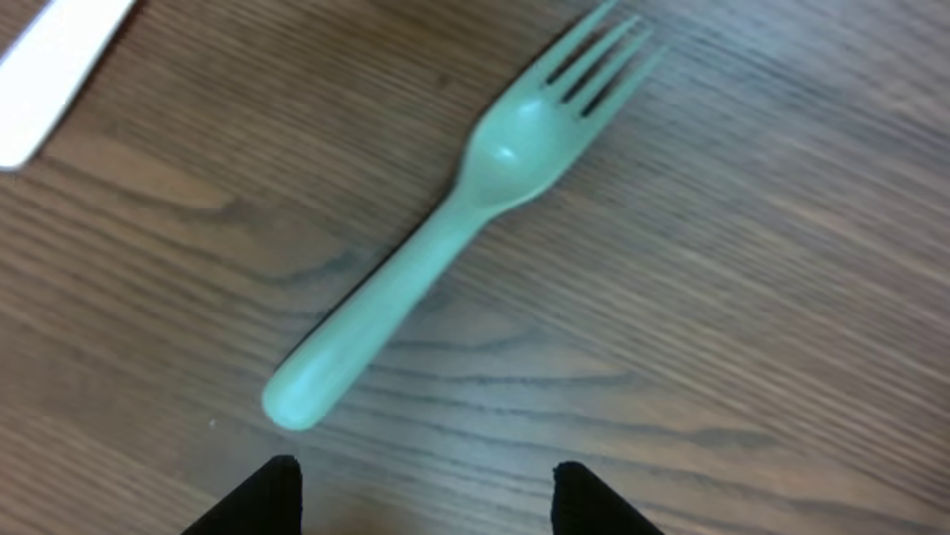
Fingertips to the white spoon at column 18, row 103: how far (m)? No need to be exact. 0.17 metres
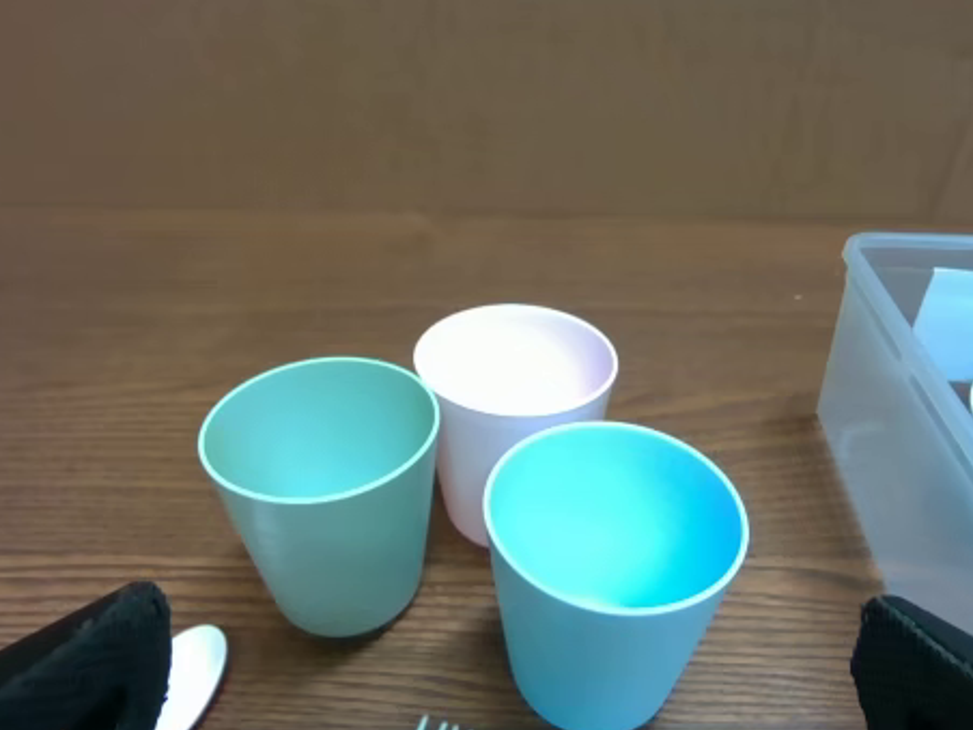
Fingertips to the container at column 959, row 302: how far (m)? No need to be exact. 0.33 metres
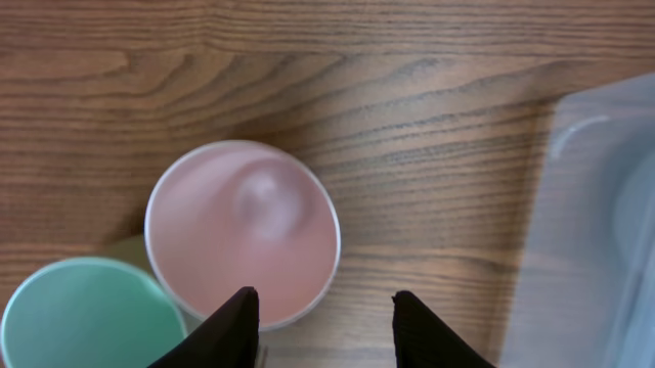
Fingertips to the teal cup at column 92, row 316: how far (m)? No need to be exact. 0.14 metres
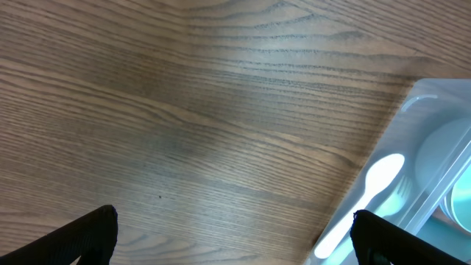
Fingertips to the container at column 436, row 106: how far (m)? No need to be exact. 0.28 metres
